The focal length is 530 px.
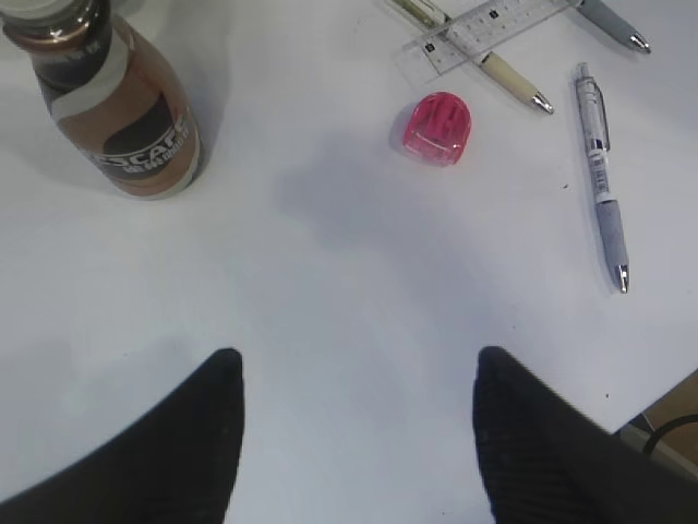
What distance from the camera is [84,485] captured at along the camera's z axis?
0.069 metres

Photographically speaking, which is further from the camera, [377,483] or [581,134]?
[581,134]

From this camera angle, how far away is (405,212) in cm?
32.3

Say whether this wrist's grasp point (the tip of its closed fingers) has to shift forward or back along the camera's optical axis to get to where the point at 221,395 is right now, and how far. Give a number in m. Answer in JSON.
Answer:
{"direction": "back", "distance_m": 0.020}

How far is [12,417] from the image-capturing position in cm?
28.2

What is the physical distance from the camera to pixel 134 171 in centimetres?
26.7

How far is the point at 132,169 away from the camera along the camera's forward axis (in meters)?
0.264

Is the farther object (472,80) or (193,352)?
(472,80)

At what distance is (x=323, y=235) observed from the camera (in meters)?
0.317

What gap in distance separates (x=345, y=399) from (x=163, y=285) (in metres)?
0.120

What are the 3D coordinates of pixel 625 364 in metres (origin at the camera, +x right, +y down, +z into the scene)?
(0.159, 0.069, 0.313)

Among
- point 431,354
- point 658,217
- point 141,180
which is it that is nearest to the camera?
point 141,180

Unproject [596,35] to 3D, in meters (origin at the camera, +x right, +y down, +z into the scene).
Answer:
(0.164, -0.139, 0.360)

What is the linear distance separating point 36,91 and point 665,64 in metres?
0.399

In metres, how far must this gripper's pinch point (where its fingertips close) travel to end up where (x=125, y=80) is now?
0.164

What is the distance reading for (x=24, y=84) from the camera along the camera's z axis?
0.324 meters

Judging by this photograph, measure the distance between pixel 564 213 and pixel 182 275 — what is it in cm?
23.1

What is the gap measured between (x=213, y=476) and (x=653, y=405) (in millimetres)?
300

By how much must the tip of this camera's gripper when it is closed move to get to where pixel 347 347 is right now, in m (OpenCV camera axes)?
(-0.004, 0.027, 0.182)

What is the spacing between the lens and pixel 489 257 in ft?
1.053

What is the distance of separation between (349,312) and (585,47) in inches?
9.26

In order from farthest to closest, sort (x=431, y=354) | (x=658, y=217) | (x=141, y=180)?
(x=658, y=217) → (x=431, y=354) → (x=141, y=180)

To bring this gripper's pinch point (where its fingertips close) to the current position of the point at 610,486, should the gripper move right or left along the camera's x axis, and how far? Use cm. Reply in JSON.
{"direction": "right", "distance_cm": 3.1}

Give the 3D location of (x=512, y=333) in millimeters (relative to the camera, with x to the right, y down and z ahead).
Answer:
(94, 52, 312)

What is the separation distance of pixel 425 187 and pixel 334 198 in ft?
0.186

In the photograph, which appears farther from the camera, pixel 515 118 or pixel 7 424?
pixel 515 118

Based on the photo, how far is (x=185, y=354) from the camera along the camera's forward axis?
296 mm
